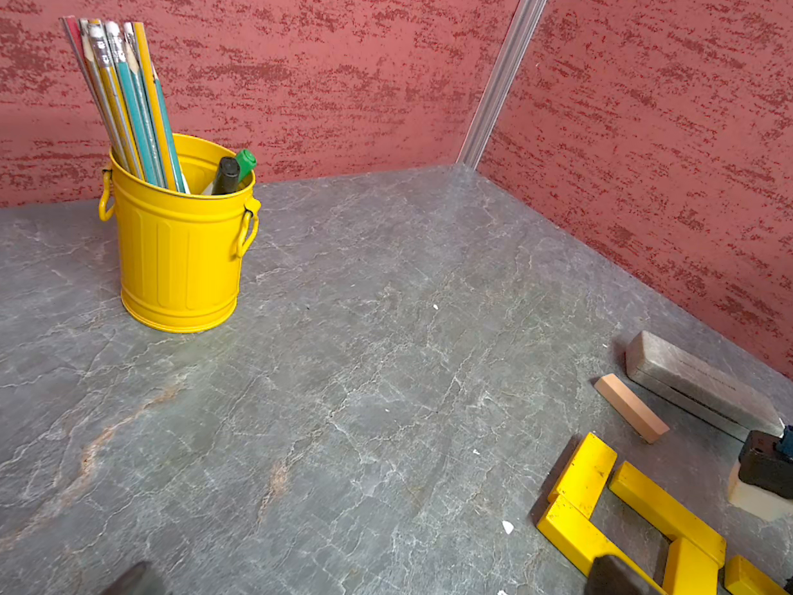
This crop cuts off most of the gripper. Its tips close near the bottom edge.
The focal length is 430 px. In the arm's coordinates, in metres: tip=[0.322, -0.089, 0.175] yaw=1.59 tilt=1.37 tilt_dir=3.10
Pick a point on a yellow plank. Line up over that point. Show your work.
Yellow plank: at (674, 520)
Where the gripper would land: below the image
Gap right in the image ~ 0.304 m
Gap up in the image ~ 0.147 m
Image right, in the arm's axes = (cos(yaw), sin(yaw)) = (cos(1.59), sin(1.59)) = (-0.019, 1.000)
Image up, in the arm's axes = (-sin(yaw), cos(yaw)) = (-1.000, -0.019)
Move = gap right * image right + gap up * image up = 0.304 * (-0.019, 1.000) + 0.147 * (-1.000, -0.019) = (-0.153, 0.301) m
New position = tip + move = (0.322, -0.089) + (-0.153, 0.301) = (0.169, 0.212) m
Distance to move = sqrt((-0.153)**2 + 0.301**2) = 0.338 m
Already lined up (within 0.02 m)? 0.338 >= 0.02, so no
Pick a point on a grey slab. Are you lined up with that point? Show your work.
Grey slab: at (5, 442)
Where the gripper would land: below the image
Gap right in the image ~ -0.181 m
Gap up in the image ~ 0.118 m
Image right, in the arm's axes = (cos(yaw), sin(yaw)) = (cos(1.59), sin(1.59)) = (-0.019, 1.000)
Image up, in the arm's axes = (-sin(yaw), cos(yaw)) = (-1.000, -0.019)
Move = gap right * image right + gap up * image up = -0.181 * (-0.019, 1.000) + 0.118 * (-1.000, -0.019) = (-0.115, -0.183) m
New position = tip + move = (0.322, -0.089) + (-0.115, -0.183) = (0.207, -0.272) m
Distance to move = sqrt((-0.115)**2 + (-0.183)**2) = 0.216 m
Lined up (within 0.02 m)? 0.216 >= 0.02, so no
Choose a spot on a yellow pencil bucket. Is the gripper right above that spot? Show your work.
Yellow pencil bucket: at (185, 236)
Where the gripper would land: below the image
Gap right in the image ~ -0.118 m
Gap up in the image ~ 0.232 m
Image right, in the arm's axes = (cos(yaw), sin(yaw)) = (cos(1.59), sin(1.59)) = (-0.019, 1.000)
Image up, in the arm's axes = (-sin(yaw), cos(yaw)) = (-1.000, -0.019)
Move = gap right * image right + gap up * image up = -0.118 * (-0.019, 1.000) + 0.232 * (-1.000, -0.019) = (-0.230, -0.122) m
New position = tip + move = (0.322, -0.089) + (-0.230, -0.122) = (0.092, -0.211) m
Distance to move = sqrt((-0.230)**2 + (-0.122)**2) = 0.260 m
Lined up (within 0.02 m)? 0.260 >= 0.02, so no
